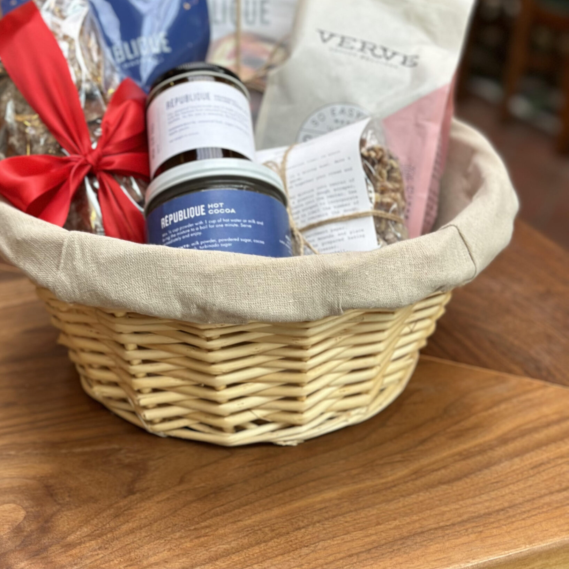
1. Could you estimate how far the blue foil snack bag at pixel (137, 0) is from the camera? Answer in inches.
44.9 inches.
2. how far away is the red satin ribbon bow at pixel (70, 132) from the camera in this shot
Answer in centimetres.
101.8 centimetres from the camera.
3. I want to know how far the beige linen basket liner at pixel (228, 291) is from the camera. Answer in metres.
I'd estimate 0.872 metres.
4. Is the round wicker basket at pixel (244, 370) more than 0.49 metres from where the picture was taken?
yes
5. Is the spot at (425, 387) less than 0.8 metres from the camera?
no
